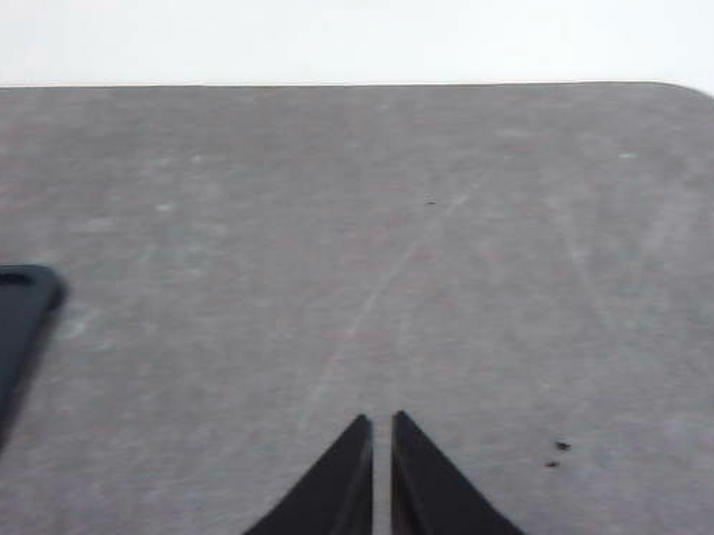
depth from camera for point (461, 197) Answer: Roughly 48.0 centimetres.
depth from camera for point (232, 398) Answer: Roughly 29.6 centimetres.
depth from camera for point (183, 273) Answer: Roughly 38.5 centimetres.
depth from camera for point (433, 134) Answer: Roughly 59.0 centimetres.
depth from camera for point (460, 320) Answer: Roughly 35.1 centimetres.
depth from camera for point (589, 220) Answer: Roughly 45.6 centimetres.
